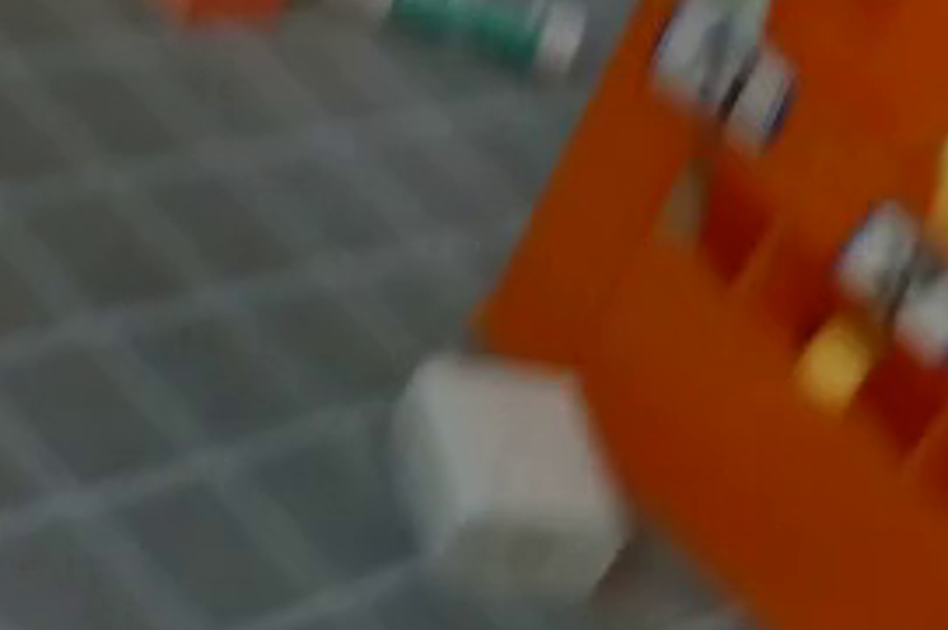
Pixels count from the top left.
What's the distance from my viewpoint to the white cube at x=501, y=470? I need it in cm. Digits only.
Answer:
51.4
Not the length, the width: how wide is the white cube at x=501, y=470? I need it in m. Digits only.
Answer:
0.050
